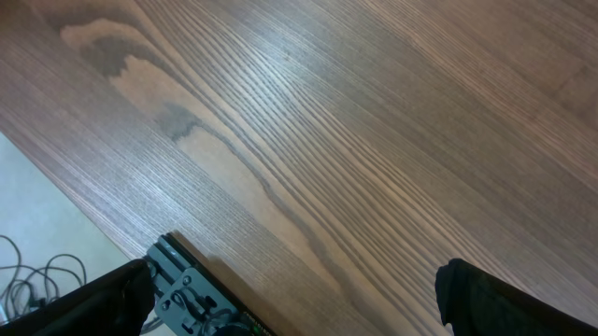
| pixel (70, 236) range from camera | 15in |
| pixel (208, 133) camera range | 14in |
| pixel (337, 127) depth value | 14in |
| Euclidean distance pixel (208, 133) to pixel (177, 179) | 3in |
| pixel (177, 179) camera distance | 14in |
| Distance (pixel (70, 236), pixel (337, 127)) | 14in |
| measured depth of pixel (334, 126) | 14in |
